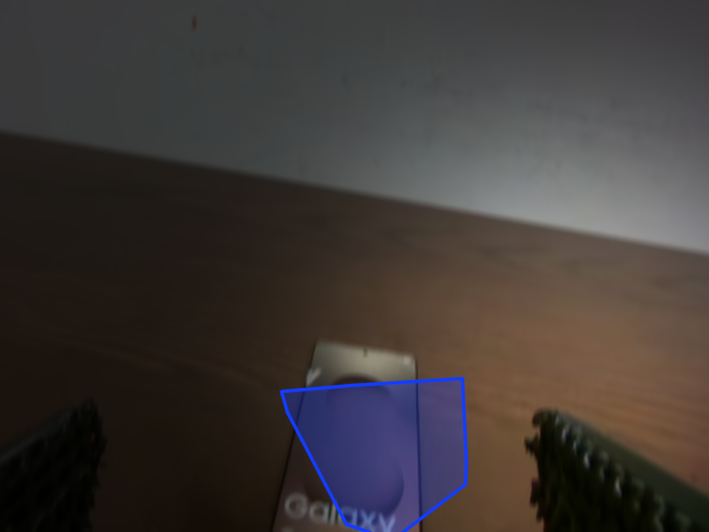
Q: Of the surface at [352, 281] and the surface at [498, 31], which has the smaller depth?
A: the surface at [352, 281]
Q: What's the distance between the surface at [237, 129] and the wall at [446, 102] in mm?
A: about 248 millimeters
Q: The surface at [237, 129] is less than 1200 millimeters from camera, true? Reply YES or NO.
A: YES
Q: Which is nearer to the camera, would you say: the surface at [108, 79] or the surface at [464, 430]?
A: the surface at [464, 430]
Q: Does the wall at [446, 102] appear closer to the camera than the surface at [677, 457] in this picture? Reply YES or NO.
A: NO
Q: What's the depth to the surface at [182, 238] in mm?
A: about 449 millimeters
